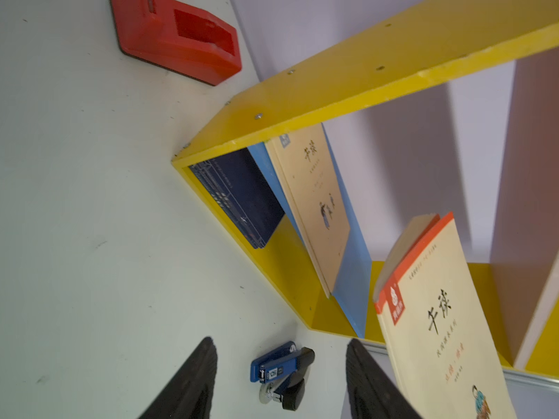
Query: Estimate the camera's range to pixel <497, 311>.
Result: 44.5 centimetres
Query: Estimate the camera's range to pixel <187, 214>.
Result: 35.0 centimetres
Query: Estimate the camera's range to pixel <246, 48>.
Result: 53.3 centimetres
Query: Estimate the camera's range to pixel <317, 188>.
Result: 37.4 centimetres
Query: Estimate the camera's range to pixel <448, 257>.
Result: 23.1 centimetres
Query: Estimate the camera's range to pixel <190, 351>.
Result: 33.5 centimetres
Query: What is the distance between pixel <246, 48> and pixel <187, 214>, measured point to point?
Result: 39.6 centimetres
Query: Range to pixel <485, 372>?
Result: 25.2 centimetres
